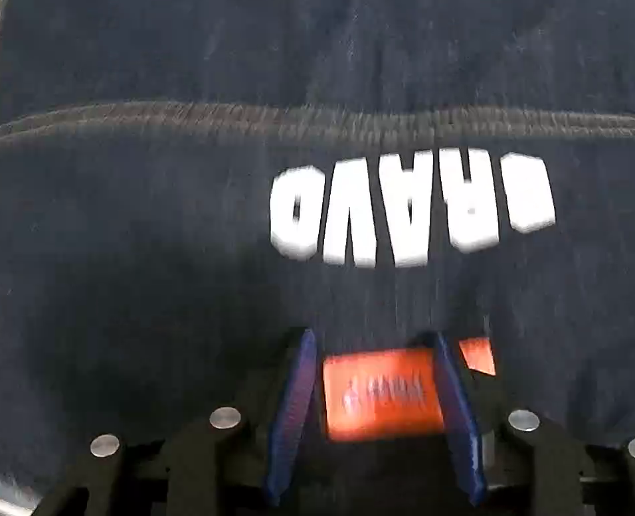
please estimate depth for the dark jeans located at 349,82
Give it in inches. 5.5 inches
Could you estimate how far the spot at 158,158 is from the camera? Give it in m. 0.137 metres
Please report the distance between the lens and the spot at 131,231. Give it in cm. 13.0 centimetres
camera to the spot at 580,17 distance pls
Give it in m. 0.141 metres
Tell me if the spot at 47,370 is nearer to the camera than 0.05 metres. No
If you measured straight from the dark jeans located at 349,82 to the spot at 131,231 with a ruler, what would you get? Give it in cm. 9.3 centimetres
